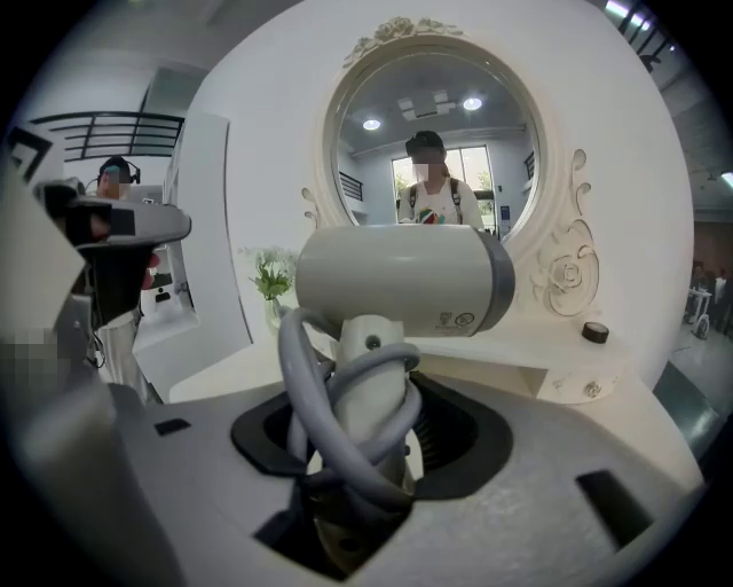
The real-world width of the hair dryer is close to 6.6 cm.
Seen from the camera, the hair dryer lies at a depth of 9.2 cm.
